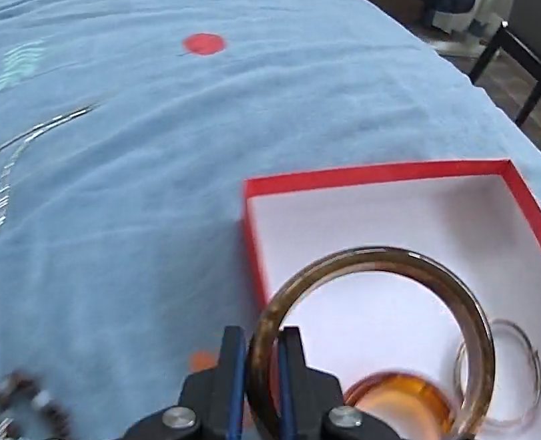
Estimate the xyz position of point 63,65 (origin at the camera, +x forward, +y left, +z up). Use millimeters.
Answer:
(355, 207, 157)

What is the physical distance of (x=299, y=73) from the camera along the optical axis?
374mm

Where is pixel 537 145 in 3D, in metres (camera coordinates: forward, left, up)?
(1.244, -0.967, 0.276)

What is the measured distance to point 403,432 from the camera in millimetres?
194

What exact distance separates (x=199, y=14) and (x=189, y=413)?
47.9 cm

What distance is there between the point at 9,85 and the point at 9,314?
0.822 ft

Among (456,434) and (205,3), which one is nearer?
(456,434)

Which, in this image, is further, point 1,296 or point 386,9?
point 386,9

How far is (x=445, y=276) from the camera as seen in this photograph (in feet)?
0.398

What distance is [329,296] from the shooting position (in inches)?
9.29

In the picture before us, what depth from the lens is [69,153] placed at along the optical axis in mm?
278

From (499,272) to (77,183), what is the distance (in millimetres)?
304

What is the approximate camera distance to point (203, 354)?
20.5cm

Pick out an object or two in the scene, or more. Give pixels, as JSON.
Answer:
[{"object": "translucent brown bangle", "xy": [402, 264]}, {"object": "beaded bracelet", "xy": [29, 409]}]

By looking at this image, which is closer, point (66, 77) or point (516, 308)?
point (516, 308)

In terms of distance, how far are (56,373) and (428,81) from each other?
1.418 ft

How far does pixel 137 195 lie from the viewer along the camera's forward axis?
0.865 ft

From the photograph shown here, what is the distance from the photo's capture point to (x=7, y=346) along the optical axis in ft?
0.606
